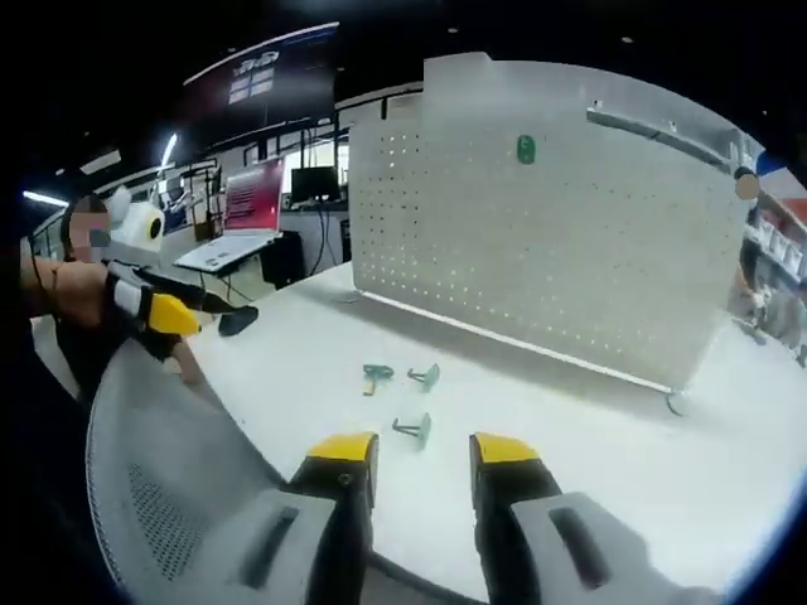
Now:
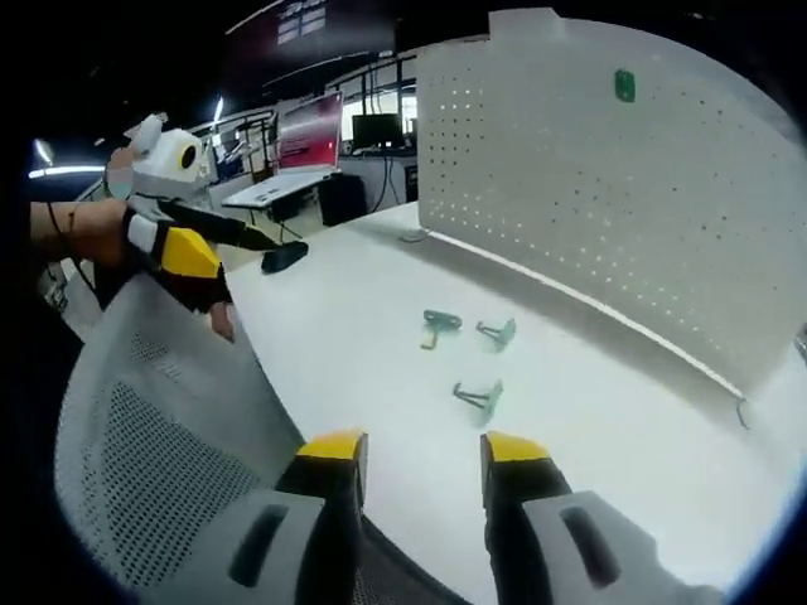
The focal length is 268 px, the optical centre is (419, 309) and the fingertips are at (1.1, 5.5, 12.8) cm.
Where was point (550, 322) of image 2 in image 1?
[471, 362]
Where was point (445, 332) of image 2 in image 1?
[381, 381]
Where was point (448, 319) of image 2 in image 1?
[382, 370]
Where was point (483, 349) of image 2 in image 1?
[413, 391]
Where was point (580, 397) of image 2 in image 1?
[501, 419]
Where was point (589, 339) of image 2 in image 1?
[507, 372]
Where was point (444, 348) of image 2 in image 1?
[381, 393]
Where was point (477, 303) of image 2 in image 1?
[407, 353]
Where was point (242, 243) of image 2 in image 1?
[203, 307]
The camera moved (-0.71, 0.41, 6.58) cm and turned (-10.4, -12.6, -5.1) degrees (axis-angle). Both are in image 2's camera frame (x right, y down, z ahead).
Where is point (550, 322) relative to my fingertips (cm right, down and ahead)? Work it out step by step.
In image 1: (471, 362)
Lens distortion: too large to triangulate
Depth ≈ 30.9 cm
Right of the camera ≈ 16.5 cm
Down from the camera ≈ 1.6 cm
From the fingertips = (right, down, depth) - fingertips = (16.5, 1.6, 30.9) - (1.1, 5.5, 12.8) = (15.4, -3.9, 18.1) cm
If I closed now, would that point be between the fingertips? no
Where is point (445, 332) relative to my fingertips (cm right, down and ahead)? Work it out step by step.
In image 1: (381, 381)
Lens distortion: small
Without the rotation = (381, 381) rotated by (10.4, 12.6, 5.1) degrees = (437, 329)
Parallax in x = 437 - 445 = -8 px, too small to triangulate
Depth ≈ 29.9 cm
Right of the camera ≈ 2.8 cm
Down from the camera ≈ 2.7 cm
From the fingertips = (right, down, depth) - fingertips = (2.8, 2.7, 29.9) - (1.1, 5.5, 12.8) = (1.7, -2.8, 17.1) cm
If I closed now, would that point be between the fingertips? no
